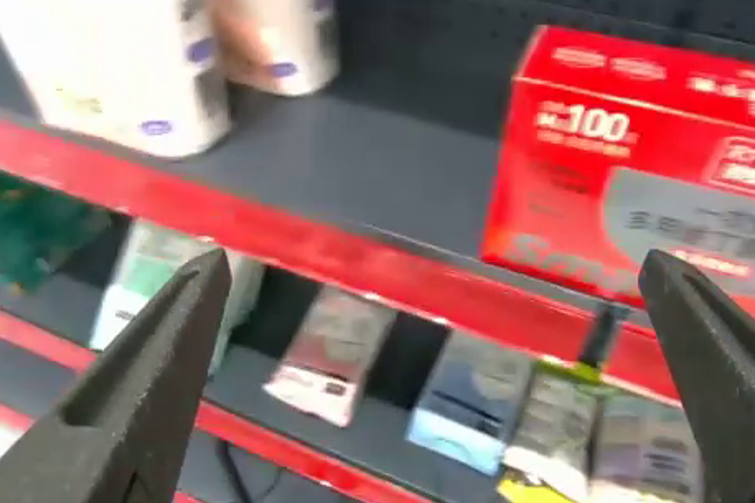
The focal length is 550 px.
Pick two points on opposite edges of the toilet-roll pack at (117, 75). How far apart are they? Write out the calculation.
Real span ≈ 15.6 cm
Edge pixels: (20, 75), (223, 75)
Span in the image = 223 - 20 = 203 px
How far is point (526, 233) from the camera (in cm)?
31.2
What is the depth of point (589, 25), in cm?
49.1
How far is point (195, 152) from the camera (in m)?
0.410
